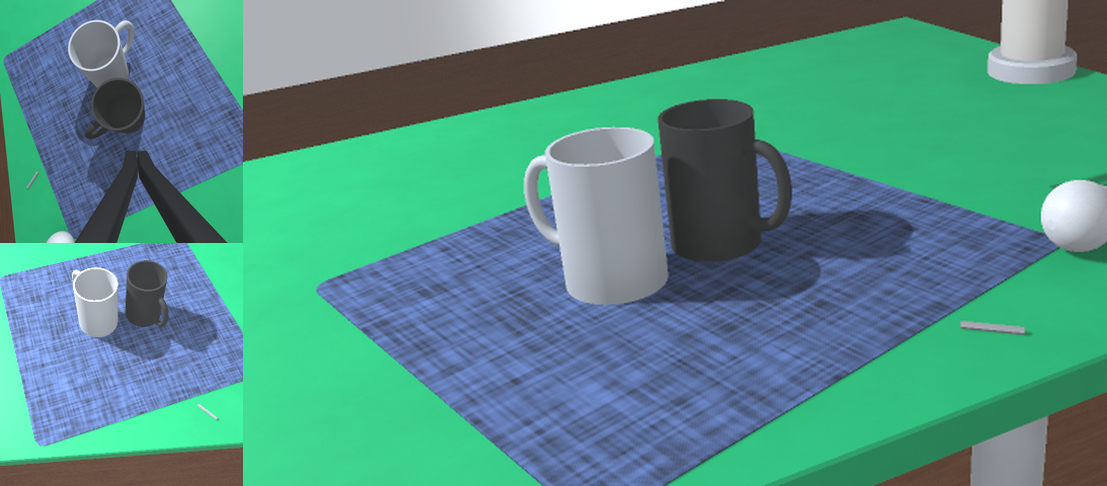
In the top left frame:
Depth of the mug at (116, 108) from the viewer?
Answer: 31.4 cm
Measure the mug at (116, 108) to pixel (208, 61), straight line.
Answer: 19.1 cm
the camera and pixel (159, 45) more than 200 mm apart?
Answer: yes
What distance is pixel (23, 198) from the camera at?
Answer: 33.0 cm
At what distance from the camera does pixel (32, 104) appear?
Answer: 34.9 cm
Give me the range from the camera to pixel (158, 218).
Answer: 28.5 cm
